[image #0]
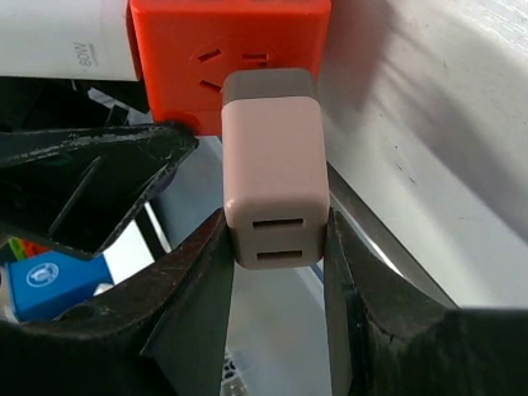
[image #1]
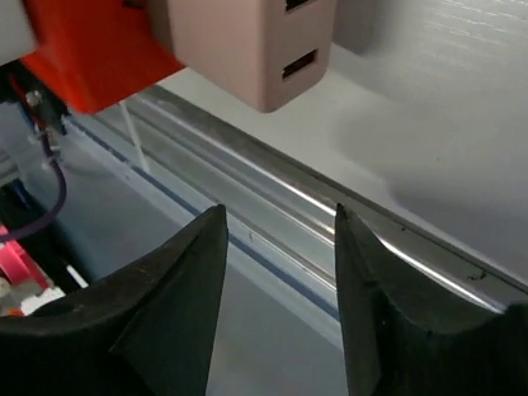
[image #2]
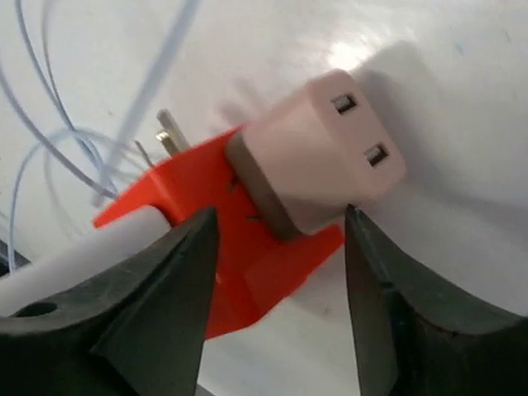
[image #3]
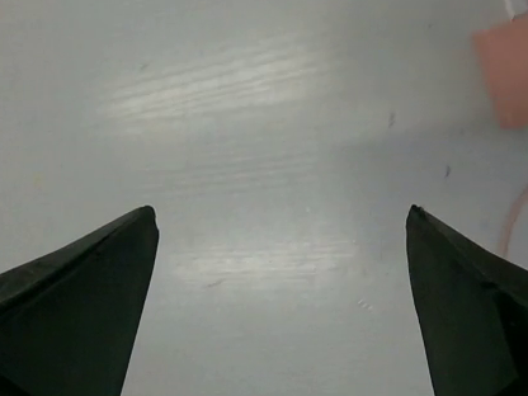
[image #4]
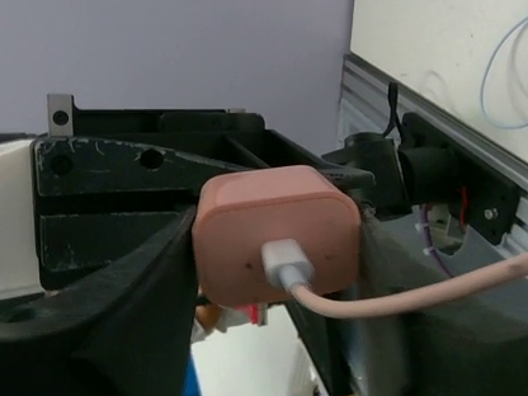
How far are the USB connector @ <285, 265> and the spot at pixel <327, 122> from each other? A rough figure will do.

As the crow flies, the USB connector @ <285, 265> to the spot at pixel <327, 122> is 724 mm.

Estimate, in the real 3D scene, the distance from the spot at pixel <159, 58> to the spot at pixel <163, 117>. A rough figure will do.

The spot at pixel <163, 117> lies at a distance from the spot at pixel <159, 58> of about 508 mm.

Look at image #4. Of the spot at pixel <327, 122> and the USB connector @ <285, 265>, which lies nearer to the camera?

In the comparison between the spot at pixel <327, 122> and the USB connector @ <285, 265>, the closer to the camera is the USB connector @ <285, 265>.

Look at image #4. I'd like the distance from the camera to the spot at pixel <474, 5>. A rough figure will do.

The image puts the spot at pixel <474, 5> at a depth of 471 mm.

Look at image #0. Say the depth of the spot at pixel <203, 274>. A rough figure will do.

The spot at pixel <203, 274> appears at a camera distance of 96 mm.

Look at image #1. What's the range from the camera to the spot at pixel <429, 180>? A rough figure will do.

Seen from the camera, the spot at pixel <429, 180> lies at a depth of 137 mm.

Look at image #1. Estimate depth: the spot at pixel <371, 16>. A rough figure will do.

From where the picture was taken, the spot at pixel <371, 16> is about 120 mm away.

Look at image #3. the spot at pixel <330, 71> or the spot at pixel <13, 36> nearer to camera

Comparing the spot at pixel <330, 71> with the spot at pixel <13, 36>, the nearer to the camera is the spot at pixel <330, 71>.

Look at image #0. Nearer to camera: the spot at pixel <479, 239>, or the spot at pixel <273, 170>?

Measured from the camera, the closer of the spot at pixel <479, 239> and the spot at pixel <273, 170> is the spot at pixel <273, 170>.

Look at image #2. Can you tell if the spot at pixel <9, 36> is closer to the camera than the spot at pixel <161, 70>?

No.

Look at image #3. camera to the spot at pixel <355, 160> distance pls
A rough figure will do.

The estimated depth of the spot at pixel <355, 160> from the camera is 238 mm.

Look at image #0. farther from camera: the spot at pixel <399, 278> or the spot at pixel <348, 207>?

Depth comparison of the spot at pixel <399, 278> and the spot at pixel <348, 207>: the farther is the spot at pixel <348, 207>.

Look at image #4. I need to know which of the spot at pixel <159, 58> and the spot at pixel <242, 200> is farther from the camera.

Of the spot at pixel <159, 58> and the spot at pixel <242, 200>, the more remote from the camera is the spot at pixel <159, 58>.

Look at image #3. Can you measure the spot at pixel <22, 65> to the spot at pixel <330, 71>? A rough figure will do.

Straight-line distance, the spot at pixel <22, 65> to the spot at pixel <330, 71>: 178 mm.

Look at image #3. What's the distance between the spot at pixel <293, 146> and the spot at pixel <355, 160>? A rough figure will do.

The real-world distance between the spot at pixel <293, 146> and the spot at pixel <355, 160> is approximately 32 mm.

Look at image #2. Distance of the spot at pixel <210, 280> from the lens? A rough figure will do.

The spot at pixel <210, 280> appears at a camera distance of 144 mm.

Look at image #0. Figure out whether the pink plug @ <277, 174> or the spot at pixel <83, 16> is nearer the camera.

Of the spot at pixel <83, 16> and the pink plug @ <277, 174>, nearest the camera position is the pink plug @ <277, 174>.

